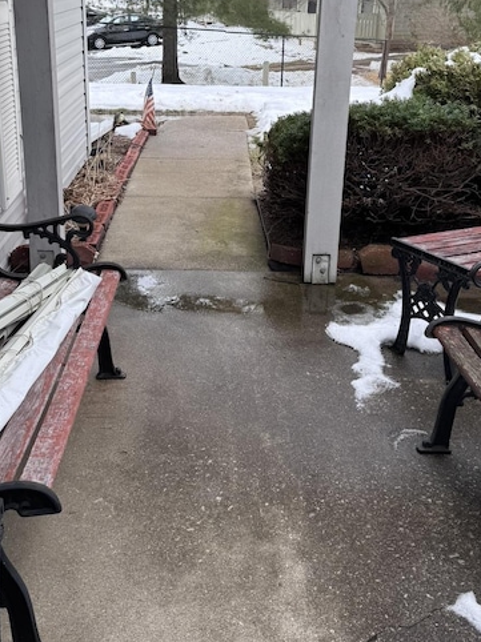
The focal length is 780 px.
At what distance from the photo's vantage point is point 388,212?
4982mm

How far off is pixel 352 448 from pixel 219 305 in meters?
1.48

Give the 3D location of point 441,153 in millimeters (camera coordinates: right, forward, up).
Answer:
(1246, 4822, 1038)

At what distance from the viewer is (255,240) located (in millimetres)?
5410

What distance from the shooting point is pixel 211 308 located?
4.35 metres

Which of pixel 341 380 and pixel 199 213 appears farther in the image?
pixel 199 213

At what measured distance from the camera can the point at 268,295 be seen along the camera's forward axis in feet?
14.9

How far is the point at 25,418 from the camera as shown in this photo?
2.32 m

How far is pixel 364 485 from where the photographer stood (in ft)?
9.61

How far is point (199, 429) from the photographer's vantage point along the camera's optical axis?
127 inches

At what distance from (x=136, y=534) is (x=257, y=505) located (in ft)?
1.44

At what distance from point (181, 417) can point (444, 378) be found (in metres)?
1.23

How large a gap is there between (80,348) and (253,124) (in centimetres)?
774

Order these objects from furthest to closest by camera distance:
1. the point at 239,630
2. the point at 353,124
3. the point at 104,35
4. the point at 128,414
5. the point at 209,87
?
the point at 104,35
the point at 209,87
the point at 353,124
the point at 128,414
the point at 239,630

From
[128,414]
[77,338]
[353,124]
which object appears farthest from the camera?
[353,124]

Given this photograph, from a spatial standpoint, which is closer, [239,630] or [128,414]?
[239,630]

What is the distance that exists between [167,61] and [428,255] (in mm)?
13287

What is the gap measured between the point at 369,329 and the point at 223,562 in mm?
1885

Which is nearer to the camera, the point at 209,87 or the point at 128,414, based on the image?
the point at 128,414

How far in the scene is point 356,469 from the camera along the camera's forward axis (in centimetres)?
302

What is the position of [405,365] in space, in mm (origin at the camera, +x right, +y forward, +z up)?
(776, 3774, -203)

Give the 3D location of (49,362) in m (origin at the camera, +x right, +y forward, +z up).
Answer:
(-0.65, 2.66, -0.14)

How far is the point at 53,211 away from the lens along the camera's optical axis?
454 cm
